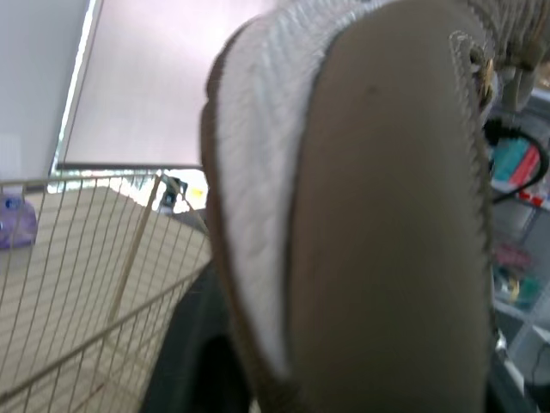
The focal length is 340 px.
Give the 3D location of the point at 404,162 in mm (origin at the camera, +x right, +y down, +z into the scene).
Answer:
(23, -8, 62)

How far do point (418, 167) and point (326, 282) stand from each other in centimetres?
2.7

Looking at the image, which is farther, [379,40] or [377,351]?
[379,40]

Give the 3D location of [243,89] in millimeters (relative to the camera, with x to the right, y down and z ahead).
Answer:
(-7, -25, 72)

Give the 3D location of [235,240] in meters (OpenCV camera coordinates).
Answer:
(-0.008, 0.007, 0.064)

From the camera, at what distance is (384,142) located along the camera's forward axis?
65mm

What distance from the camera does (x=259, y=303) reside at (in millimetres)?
62

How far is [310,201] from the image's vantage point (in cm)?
6.6

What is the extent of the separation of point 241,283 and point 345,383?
0.081ft

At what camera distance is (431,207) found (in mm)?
59

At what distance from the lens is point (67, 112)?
889mm

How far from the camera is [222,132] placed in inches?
2.72

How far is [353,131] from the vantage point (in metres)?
0.069

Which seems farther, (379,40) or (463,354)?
(379,40)

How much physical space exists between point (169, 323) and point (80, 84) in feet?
3.350

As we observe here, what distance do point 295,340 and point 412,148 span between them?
0.137ft

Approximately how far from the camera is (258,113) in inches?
2.78

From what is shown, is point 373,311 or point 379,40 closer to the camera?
point 373,311

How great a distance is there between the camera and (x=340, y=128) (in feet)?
0.229
